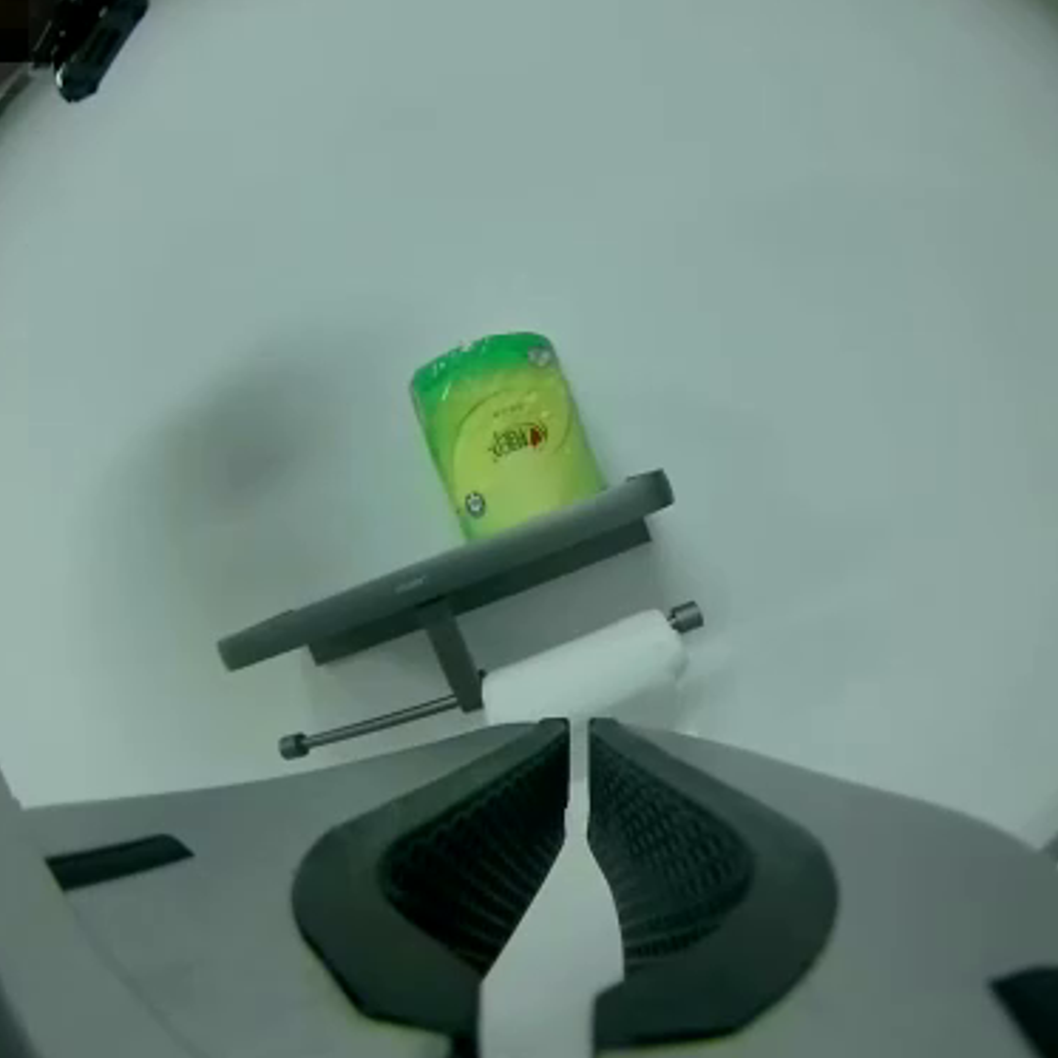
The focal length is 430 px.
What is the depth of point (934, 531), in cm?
31.6
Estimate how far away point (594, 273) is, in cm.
31.4
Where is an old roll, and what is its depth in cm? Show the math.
Pixel: (588, 670)
Edges: (480, 721), (683, 640)
Span in pixels = √((683 - 480)² + (721 - 640)²) = 219 px
Actual span ≈ 11.8 cm
Distance from the camera = focal length × actual span / span in pixels = 430 × 11.8 / 219 = 23.2 cm
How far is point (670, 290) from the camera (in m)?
0.315
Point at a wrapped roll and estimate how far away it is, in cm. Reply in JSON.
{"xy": [503, 435], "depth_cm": 21.7}
